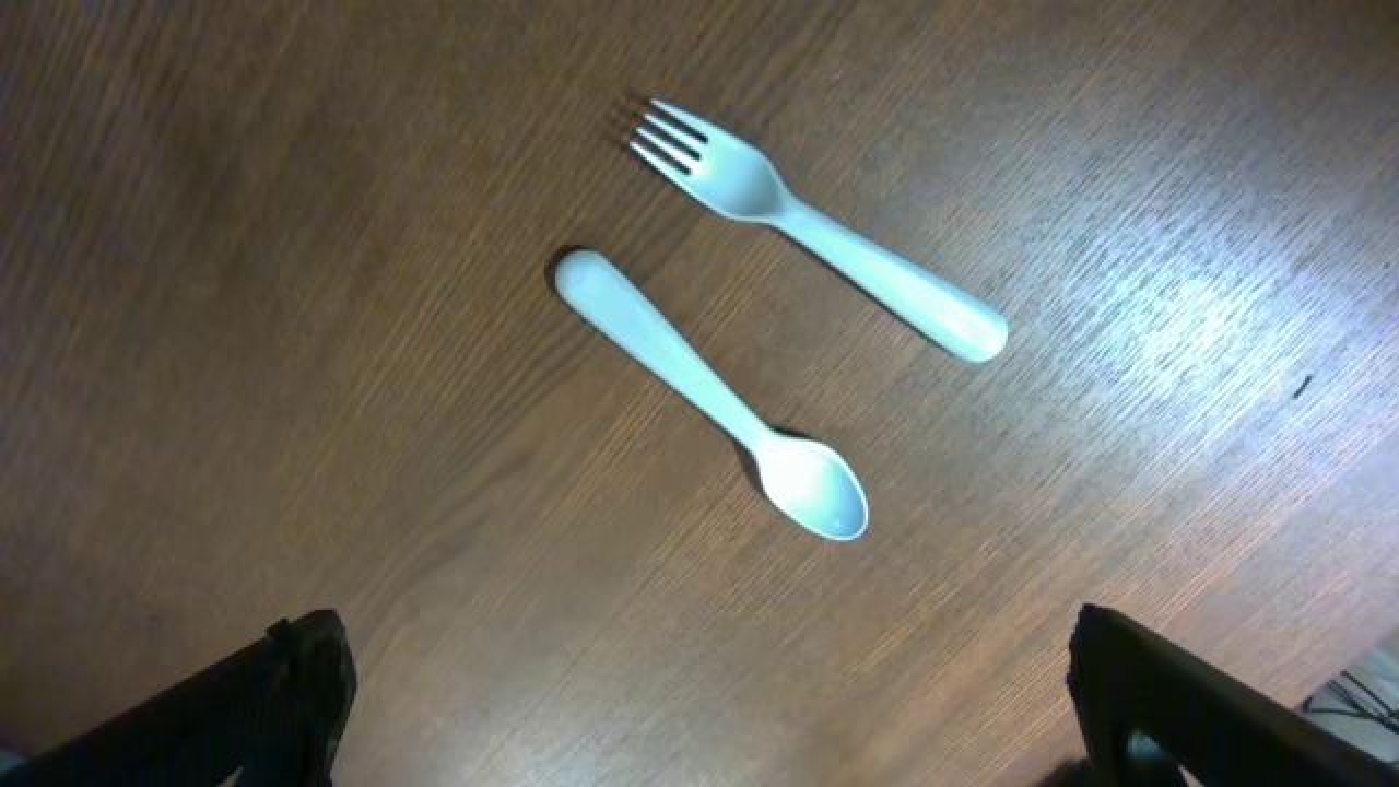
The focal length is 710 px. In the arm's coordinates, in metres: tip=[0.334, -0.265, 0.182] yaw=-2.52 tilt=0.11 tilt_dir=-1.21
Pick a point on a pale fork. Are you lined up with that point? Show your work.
Pale fork: pixel (722, 171)
Going straight down, the gripper lands at: (682, 323)
Offset right in the image ≈ 0.014 m
Offset up in the image ≈ 0.056 m
Image right, in the arm's axes = (cos(yaw), sin(yaw)) = (cos(-2.52), sin(-2.52)) = (-0.813, -0.582)
Image up, in the arm's axes = (-sin(yaw), cos(yaw)) = (0.582, -0.813)
Move = offset right * image right + offset up * image up = 0.014 * (-0.813, -0.582) + 0.056 * (0.582, -0.813) = (0.021, -0.054) m
Target = tip + move = (0.334, -0.265) + (0.021, -0.054) = (0.355, -0.319) m
Distance to move = sqrt(0.021^2 + (-0.054)^2) = 0.058 m
Lined up (within 0.02 m)? 0.058 >= 0.02, so no
